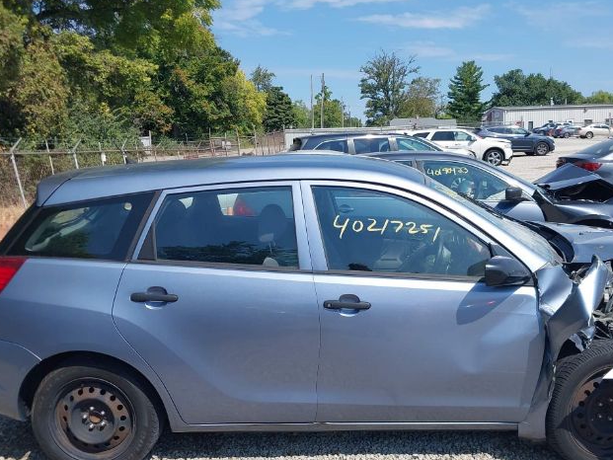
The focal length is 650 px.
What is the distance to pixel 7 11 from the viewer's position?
17.8 m

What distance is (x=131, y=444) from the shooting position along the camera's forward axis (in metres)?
3.78

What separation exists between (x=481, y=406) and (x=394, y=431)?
0.80 meters

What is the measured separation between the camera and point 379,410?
3626 mm

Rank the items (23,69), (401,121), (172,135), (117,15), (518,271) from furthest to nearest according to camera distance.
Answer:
(401,121)
(172,135)
(117,15)
(23,69)
(518,271)

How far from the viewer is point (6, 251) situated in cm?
399

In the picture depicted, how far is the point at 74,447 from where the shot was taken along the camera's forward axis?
3.84 m

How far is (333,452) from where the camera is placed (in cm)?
395

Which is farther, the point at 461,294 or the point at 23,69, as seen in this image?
the point at 23,69

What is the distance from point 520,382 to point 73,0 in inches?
962

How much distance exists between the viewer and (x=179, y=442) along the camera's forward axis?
13.8ft

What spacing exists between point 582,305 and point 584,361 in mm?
334

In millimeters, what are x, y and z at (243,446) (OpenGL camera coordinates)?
(-396, -1365, -4104)

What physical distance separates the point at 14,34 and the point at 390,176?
15.9m

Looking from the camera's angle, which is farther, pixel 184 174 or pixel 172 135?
pixel 172 135

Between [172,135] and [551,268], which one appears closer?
[551,268]

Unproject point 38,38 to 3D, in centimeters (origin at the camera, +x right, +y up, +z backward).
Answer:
(-832, 595, -2117)

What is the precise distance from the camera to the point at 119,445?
3805 millimetres

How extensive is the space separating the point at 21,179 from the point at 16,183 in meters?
0.59

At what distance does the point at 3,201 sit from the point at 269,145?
3381 centimetres

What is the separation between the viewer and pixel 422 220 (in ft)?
12.2

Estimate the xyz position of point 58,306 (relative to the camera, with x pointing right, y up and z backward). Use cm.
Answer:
(-138, -43, -372)

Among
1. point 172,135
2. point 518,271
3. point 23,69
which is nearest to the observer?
point 518,271
